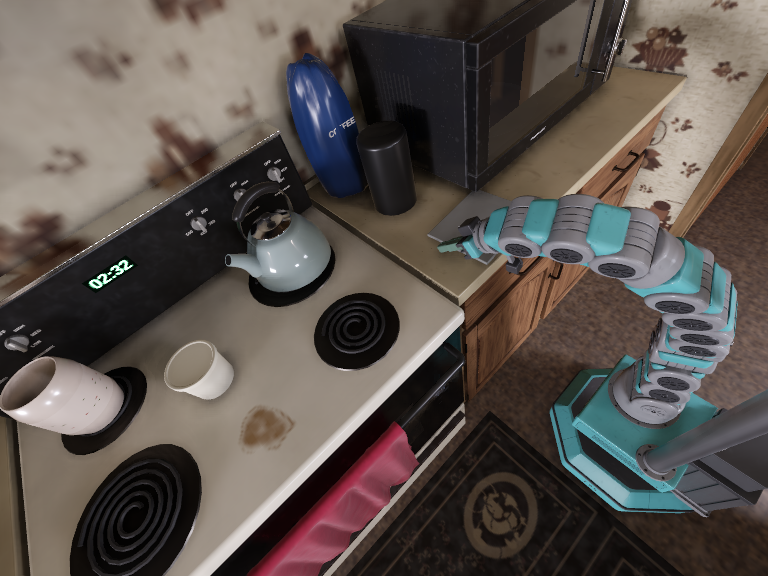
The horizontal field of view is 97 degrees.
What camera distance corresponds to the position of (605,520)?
3.771 feet

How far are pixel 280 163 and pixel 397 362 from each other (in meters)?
0.59

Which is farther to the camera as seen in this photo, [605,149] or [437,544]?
[437,544]

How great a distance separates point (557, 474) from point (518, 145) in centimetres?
115.1

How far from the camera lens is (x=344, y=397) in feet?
2.11

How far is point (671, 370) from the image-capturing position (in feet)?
2.59

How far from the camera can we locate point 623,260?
1.551 feet

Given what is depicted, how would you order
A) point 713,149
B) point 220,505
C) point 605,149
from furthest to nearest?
point 713,149 → point 605,149 → point 220,505

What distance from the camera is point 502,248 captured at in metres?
0.58

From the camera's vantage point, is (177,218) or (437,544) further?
(437,544)

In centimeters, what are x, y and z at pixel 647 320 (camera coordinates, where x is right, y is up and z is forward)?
(117.3, -14.5, 152.1)

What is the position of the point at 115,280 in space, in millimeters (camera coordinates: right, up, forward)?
(-598, 17, 760)

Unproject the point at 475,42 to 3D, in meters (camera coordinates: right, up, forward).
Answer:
(0.166, 0.446, 0.621)

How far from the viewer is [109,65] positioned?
0.65 m

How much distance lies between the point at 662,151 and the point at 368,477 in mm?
1416

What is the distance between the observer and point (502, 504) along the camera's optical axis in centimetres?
123.3

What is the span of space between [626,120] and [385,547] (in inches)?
61.97

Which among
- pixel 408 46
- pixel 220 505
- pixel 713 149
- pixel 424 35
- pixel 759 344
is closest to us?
pixel 220 505

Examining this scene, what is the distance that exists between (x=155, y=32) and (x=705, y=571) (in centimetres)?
200.1

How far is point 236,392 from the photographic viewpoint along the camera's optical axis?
69.8 cm

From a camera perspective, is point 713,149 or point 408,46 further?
point 713,149

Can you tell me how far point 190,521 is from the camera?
1.864ft

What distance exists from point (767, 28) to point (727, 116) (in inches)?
8.66
